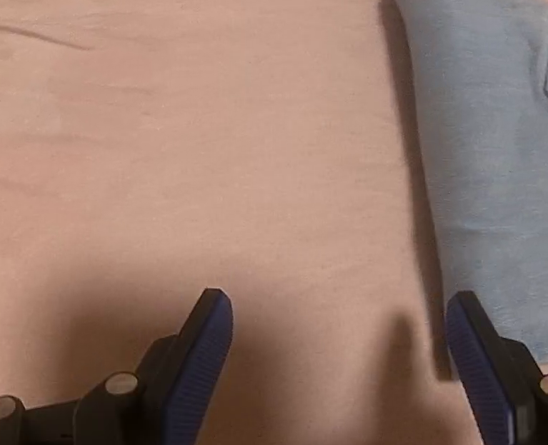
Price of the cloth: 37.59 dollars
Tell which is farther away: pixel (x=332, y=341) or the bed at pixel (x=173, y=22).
Looks like the bed at pixel (x=173, y=22).

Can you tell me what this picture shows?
A gripper with two dark fingers is held above a pinkish-tan fabric surface, with a folded blue-grey cloth lying on the right.

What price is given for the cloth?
The price given for the cloth is 37.59 dollars.

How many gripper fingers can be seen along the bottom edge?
Two fingers.

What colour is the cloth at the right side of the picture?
It is a greyish blue.

